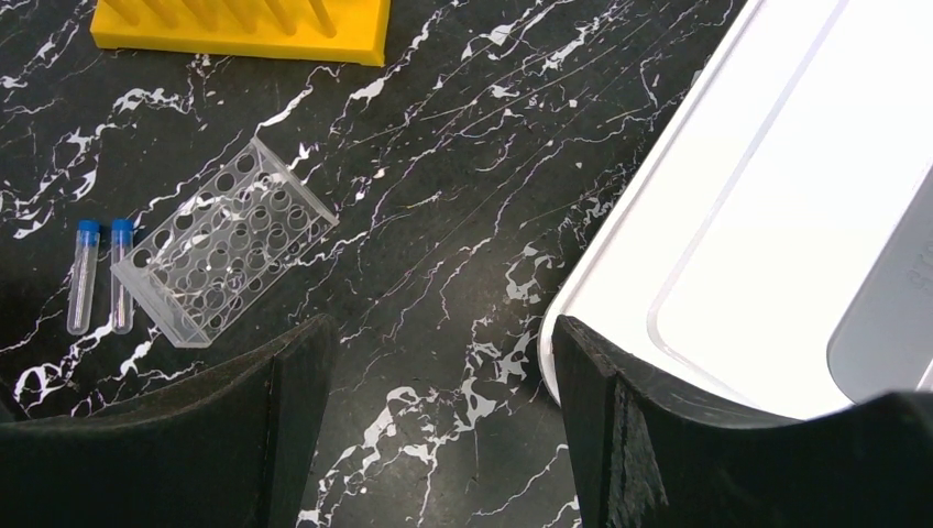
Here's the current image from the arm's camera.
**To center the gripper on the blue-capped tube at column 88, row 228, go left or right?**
Left

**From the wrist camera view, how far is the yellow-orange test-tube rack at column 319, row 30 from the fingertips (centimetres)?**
30.9 centimetres

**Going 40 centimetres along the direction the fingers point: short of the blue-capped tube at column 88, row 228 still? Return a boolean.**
False

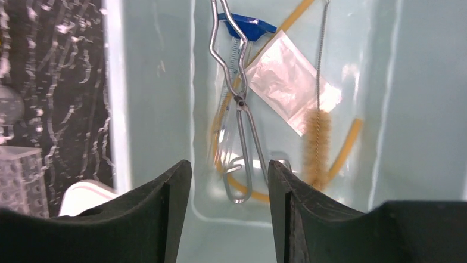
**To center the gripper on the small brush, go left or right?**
Right

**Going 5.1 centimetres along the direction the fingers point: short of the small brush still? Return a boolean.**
True

